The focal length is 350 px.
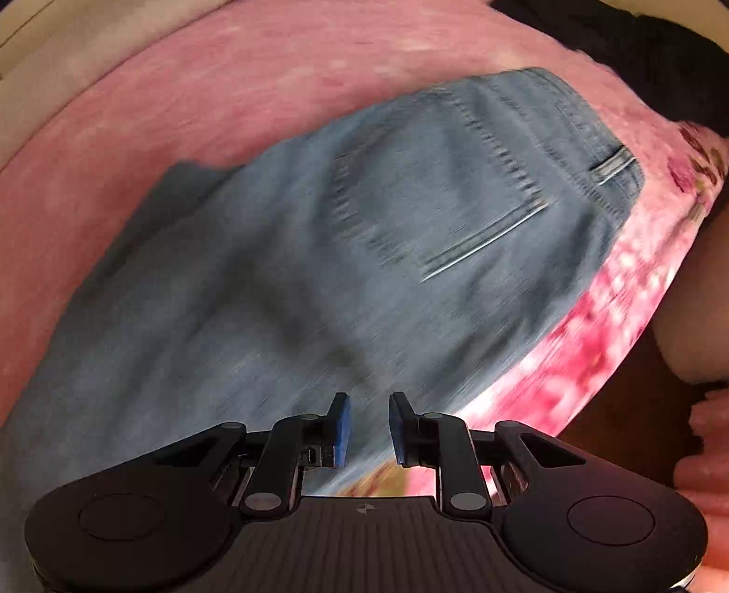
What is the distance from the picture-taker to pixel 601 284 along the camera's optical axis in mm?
224

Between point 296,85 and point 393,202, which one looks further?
point 296,85

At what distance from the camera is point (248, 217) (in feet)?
0.730

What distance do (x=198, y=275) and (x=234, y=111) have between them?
200 millimetres

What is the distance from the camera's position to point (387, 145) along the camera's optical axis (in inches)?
8.90

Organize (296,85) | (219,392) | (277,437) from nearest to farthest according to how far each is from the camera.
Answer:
(277,437), (219,392), (296,85)

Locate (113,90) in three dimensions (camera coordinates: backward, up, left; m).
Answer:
(-0.362, 0.319, 0.379)

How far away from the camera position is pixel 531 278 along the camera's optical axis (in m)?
0.209

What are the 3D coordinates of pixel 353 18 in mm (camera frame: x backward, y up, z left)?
(-384, 394, 18)

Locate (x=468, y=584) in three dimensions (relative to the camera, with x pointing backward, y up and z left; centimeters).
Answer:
(-3.5, -4.0, -1.5)

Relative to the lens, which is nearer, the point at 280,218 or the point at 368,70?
the point at 280,218

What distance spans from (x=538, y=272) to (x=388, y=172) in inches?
4.67

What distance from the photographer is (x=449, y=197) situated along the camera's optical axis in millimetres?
218

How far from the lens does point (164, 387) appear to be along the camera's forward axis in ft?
0.609

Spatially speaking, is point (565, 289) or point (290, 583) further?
point (565, 289)

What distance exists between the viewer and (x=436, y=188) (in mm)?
219

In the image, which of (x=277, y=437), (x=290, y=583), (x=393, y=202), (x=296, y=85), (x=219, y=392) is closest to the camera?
(x=290, y=583)

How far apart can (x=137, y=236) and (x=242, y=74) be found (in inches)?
9.49

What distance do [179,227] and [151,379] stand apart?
104 mm

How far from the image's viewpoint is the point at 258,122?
0.291m

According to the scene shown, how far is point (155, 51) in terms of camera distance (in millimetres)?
394

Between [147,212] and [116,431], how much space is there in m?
0.160

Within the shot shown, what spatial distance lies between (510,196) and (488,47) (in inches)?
11.44
